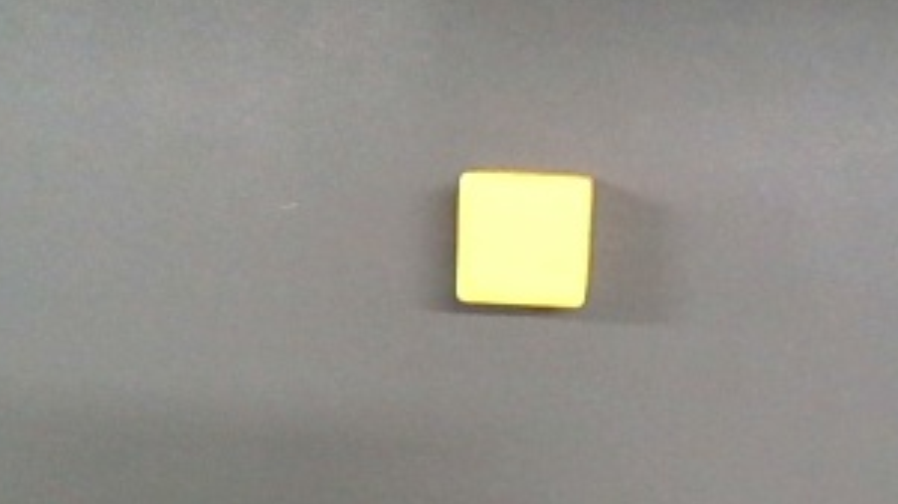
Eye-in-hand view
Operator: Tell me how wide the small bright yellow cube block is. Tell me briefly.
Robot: I'd put it at 51 millimetres.
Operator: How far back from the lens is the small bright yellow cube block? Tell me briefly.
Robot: Close to 453 millimetres.
